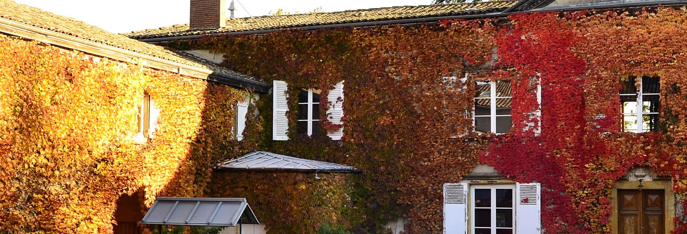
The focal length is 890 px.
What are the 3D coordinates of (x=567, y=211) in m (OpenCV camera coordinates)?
(4.47, 1.89, 17.50)

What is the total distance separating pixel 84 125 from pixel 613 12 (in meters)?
10.3

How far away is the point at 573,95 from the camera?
17.6 m

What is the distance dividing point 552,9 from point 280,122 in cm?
632

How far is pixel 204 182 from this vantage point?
57.0ft

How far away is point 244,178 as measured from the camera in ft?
57.2

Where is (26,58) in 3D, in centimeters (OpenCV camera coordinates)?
(-470, -86, 1344)

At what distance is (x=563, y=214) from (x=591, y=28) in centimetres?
377

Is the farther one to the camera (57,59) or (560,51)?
(560,51)

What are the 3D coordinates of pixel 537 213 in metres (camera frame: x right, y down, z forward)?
(3.92, 1.94, 17.72)

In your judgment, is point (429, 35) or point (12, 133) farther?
point (429, 35)

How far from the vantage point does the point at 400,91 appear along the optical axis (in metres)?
18.7

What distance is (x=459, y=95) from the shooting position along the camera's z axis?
18.3 m

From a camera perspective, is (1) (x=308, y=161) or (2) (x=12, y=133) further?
(1) (x=308, y=161)

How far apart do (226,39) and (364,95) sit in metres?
3.61

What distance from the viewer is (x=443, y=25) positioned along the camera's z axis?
18.5 metres

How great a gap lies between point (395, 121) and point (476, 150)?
5.95 feet

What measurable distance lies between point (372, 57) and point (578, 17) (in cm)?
439

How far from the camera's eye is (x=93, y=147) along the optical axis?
14.5 metres

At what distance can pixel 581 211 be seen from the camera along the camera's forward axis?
17.4 m

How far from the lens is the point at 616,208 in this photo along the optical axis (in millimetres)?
17351
